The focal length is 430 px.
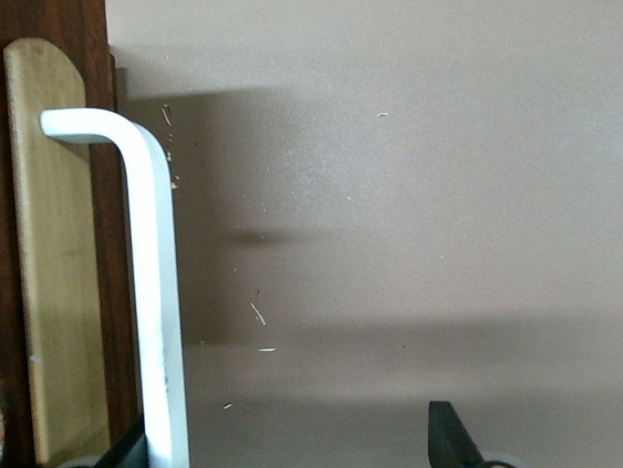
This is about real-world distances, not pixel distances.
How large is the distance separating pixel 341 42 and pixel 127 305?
0.200 m

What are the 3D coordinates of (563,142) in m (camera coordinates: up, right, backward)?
(0.056, 0.154, -0.255)

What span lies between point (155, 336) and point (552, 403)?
251mm

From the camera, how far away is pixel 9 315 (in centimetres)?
12.2

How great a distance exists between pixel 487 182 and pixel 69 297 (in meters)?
0.229

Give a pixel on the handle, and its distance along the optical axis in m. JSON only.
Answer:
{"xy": [155, 290], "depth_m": 0.123}

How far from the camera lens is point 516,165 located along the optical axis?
0.259 metres

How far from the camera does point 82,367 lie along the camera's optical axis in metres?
0.139

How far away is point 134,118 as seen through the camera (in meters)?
0.289

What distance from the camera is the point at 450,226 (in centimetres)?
26.5

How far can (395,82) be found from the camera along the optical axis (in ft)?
0.877

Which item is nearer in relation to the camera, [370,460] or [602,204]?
[602,204]

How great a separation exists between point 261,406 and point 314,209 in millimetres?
135

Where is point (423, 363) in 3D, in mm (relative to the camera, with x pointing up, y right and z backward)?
(-83, 72, -269)

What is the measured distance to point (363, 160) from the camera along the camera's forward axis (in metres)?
0.271

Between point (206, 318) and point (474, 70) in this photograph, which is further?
point (206, 318)

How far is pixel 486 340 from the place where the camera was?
0.263m
